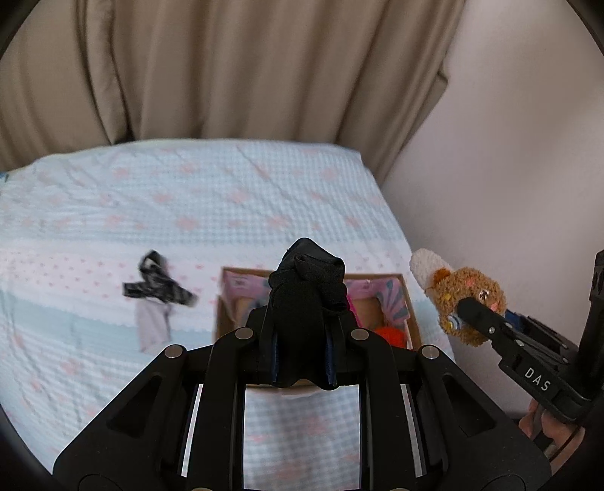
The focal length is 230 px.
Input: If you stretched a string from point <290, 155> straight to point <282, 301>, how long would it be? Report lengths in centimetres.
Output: 64.9 centimetres
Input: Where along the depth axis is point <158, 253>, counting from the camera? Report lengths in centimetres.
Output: 42.3 centimetres
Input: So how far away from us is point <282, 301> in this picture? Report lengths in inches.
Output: 3.6 inches
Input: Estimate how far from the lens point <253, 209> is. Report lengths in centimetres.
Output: 55.6 centimetres
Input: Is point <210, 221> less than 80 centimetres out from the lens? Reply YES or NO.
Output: YES
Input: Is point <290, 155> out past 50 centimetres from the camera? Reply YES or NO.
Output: YES
